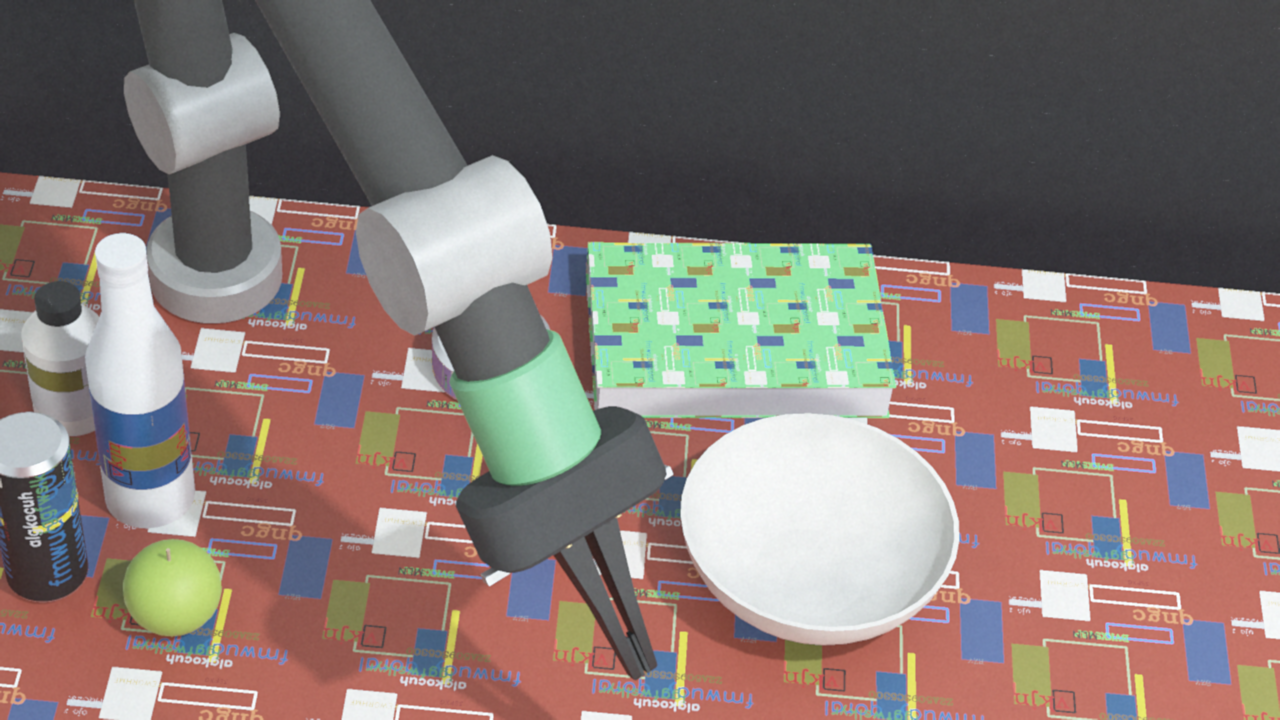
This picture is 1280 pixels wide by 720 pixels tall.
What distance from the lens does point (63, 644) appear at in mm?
1569

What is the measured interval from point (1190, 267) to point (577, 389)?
0.923 m

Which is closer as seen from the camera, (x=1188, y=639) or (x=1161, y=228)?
(x=1188, y=639)

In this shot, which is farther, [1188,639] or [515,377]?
[1188,639]

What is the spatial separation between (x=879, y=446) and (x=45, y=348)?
564mm

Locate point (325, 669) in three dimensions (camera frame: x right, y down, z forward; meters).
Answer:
(-0.202, 0.199, 1.570)

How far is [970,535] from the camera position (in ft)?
5.519

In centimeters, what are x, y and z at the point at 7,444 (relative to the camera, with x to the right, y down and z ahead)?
(-38.9, 5.2, 150.5)

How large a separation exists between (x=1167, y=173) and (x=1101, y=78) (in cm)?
12.1

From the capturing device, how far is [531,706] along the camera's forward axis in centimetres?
156.1

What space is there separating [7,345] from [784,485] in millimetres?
561

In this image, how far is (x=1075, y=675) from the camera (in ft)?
5.272

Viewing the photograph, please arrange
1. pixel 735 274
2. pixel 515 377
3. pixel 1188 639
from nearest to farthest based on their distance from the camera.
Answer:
pixel 515 377 < pixel 1188 639 < pixel 735 274

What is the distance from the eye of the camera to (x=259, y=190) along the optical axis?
2125 millimetres

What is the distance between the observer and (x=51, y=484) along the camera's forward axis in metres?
1.509

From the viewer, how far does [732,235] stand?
2127mm

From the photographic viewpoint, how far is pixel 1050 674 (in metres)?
1.606
